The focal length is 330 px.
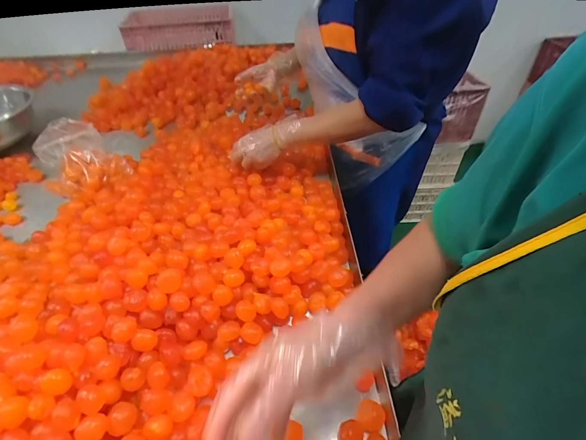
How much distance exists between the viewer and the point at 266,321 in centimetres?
48.7

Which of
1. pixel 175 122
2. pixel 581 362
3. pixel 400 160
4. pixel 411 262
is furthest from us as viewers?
pixel 175 122

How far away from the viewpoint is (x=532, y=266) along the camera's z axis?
0.615ft

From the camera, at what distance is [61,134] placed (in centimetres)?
68.0

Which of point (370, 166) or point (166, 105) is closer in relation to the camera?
point (370, 166)

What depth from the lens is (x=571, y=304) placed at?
169 mm

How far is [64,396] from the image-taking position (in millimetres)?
395

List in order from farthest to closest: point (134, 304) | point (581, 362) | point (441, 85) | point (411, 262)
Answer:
point (441, 85)
point (134, 304)
point (411, 262)
point (581, 362)

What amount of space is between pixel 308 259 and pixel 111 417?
0.34 metres

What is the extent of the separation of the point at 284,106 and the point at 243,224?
50.6 centimetres

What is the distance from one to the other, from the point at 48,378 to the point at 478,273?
46.4 centimetres

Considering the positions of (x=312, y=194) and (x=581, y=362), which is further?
(x=312, y=194)

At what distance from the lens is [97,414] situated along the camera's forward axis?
1.256 feet

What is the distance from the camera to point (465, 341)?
22.1 centimetres

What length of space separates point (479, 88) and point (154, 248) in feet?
4.32

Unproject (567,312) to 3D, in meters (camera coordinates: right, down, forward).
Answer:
(0.143, 0.048, 0.171)

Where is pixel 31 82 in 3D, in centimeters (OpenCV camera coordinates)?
(-89.3, -46.9, 112.4)

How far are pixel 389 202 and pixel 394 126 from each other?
296 millimetres

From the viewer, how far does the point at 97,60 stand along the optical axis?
127.0 centimetres

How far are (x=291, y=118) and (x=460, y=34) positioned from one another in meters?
0.32

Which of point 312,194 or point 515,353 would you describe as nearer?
point 515,353

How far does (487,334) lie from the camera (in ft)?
0.68

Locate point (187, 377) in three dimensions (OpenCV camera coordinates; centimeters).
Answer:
(-14.4, 21.4, 44.8)
